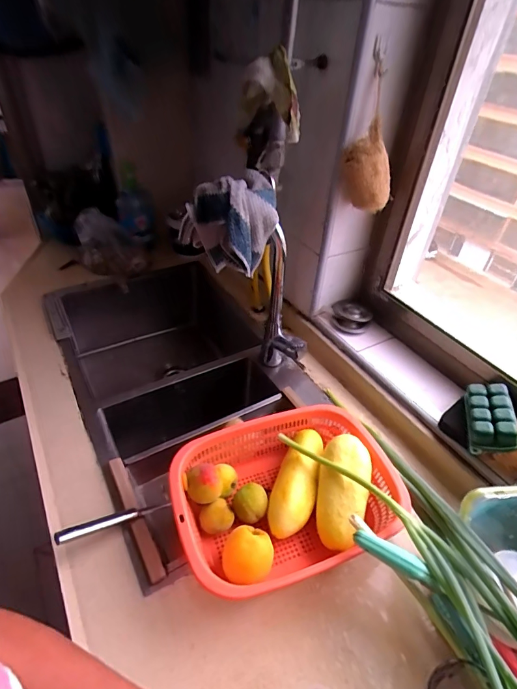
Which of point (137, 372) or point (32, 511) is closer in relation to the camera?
point (137, 372)

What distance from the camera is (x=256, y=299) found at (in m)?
1.014

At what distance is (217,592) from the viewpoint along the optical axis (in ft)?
1.465

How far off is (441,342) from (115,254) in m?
0.903

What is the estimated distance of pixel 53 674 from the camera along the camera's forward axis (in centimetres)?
29.1

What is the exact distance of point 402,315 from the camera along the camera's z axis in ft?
2.895

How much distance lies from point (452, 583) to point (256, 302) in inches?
28.64

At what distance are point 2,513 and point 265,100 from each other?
1578mm

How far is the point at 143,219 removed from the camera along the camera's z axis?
1179mm

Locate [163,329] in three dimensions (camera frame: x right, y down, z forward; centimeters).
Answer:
(-30.9, -5.0, 127.2)

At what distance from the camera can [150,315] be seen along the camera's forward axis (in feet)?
4.083

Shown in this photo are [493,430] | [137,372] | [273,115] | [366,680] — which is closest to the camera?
[366,680]

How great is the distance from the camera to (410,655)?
0.494 metres

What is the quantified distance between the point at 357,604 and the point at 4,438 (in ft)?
5.380

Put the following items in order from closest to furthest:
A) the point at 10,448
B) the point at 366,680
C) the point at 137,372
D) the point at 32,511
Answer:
1. the point at 366,680
2. the point at 137,372
3. the point at 32,511
4. the point at 10,448

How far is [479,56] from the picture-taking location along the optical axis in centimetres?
73.0

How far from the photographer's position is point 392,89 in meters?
0.661

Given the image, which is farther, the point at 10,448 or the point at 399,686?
the point at 10,448

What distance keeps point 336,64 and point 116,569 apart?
890 mm

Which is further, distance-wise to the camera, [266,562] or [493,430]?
[493,430]

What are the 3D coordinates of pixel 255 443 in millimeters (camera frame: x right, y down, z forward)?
(-5, 163, 649)

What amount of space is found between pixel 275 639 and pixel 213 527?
15.1cm

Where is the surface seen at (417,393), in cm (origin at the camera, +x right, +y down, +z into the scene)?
(30.1, 9.2, 74.4)
